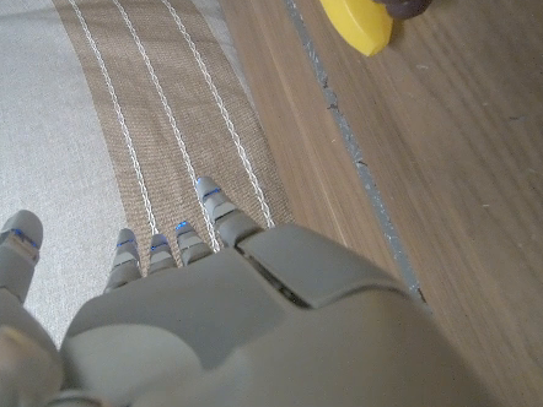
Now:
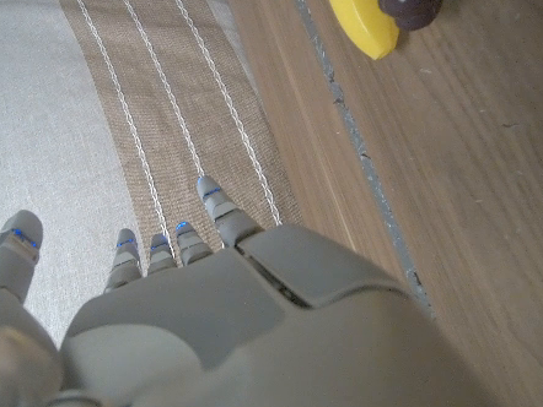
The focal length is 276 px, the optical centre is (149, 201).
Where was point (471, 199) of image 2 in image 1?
[477, 203]
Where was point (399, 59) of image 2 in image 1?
[394, 56]
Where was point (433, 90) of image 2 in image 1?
[430, 86]
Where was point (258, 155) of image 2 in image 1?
[254, 168]
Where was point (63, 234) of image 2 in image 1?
[53, 246]
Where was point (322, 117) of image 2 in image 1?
[317, 125]
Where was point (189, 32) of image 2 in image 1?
[187, 47]
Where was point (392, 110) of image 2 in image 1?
[388, 112]
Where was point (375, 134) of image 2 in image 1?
[371, 139]
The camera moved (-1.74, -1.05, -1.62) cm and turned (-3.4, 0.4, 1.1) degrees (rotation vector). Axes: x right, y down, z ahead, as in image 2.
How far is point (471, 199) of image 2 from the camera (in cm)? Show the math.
Match in image 1: (477, 203)
Lens distortion: small
With the camera's turn undone = (477, 203) rotated by (3.4, -0.4, -1.1) degrees = (473, 180)
Parallax in y = 180 - 199 = -19 px
Pixels from centre = 180 - 201 = -21 px
Depth = (focal length * move down - pixels from centre * move ahead) / parallax = (276 * (-1.05) - (-21) * (-1.62)) / (-19) = (-289.8 - 34.02) / (-19) = -323.82 / (-19) = 17.0 cm
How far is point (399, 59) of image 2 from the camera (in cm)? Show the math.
Match in image 1: (394, 56)
Lens distortion: small, but non-square pixels can throw off triangulation
Estimated depth ≈ 20.0 cm
